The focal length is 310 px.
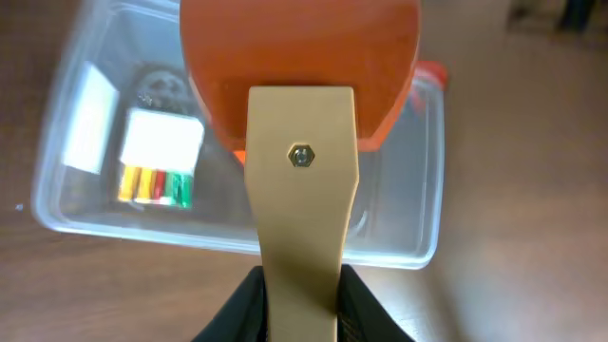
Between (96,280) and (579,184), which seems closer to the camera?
(96,280)

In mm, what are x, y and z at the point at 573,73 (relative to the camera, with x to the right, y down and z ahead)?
(446, -163, 508)

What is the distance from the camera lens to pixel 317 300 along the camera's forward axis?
0.082 m

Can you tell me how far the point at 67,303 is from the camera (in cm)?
27.5

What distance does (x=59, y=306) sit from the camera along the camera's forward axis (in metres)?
0.273

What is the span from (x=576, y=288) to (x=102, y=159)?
0.641 meters

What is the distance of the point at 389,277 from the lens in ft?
1.205

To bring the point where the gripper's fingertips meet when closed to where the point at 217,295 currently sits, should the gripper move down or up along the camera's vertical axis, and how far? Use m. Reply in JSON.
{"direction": "down", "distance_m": 0.092}

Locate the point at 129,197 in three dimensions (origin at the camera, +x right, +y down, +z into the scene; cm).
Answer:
(-17.0, 2.5, 29.7)

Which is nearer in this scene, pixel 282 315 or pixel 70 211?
pixel 282 315

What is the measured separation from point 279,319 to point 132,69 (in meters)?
0.322

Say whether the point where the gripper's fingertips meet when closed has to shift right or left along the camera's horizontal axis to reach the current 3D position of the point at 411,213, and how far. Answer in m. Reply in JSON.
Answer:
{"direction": "right", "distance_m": 0.135}

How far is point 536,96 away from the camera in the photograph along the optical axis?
0.477m

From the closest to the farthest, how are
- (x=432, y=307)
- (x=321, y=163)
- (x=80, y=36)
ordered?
(x=321, y=163) < (x=80, y=36) < (x=432, y=307)

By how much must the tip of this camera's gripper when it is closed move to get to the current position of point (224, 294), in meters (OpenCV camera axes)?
(-0.081, 0.092, 0.218)

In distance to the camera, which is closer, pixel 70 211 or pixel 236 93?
pixel 236 93

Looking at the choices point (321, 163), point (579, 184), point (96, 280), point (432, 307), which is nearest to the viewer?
point (321, 163)

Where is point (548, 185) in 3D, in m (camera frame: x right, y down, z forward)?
(0.367, 0.021, 0.460)

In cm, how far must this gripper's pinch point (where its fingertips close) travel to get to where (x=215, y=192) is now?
24.7

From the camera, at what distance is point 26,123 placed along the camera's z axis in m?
0.284

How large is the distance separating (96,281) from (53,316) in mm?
42

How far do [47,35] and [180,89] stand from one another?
13.1cm

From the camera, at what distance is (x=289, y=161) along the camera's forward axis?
7.5 centimetres

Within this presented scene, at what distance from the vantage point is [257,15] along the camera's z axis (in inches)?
3.50

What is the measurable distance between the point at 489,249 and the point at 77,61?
1.747 ft

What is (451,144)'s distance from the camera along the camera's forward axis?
418mm
